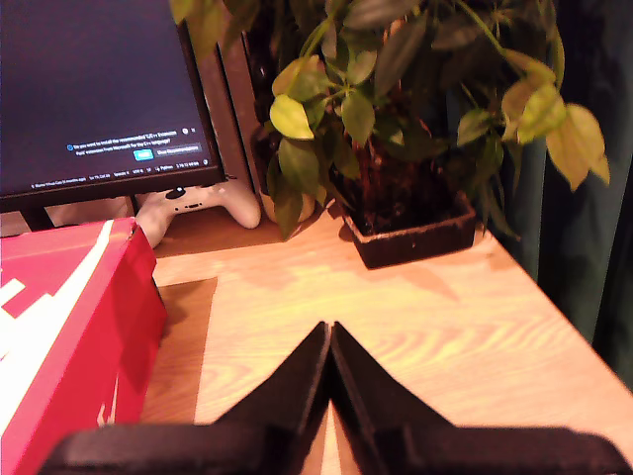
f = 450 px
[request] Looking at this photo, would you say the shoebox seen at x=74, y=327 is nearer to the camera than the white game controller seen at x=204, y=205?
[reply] Yes
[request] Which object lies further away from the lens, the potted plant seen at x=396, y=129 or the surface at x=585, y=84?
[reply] The surface at x=585, y=84
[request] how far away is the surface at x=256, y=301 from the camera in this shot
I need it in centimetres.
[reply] 44.5 cm
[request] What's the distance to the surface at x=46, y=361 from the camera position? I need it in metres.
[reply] 0.259 m
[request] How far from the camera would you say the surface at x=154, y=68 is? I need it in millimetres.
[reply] 382 mm
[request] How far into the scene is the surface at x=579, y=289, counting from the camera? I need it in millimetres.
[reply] 676 mm
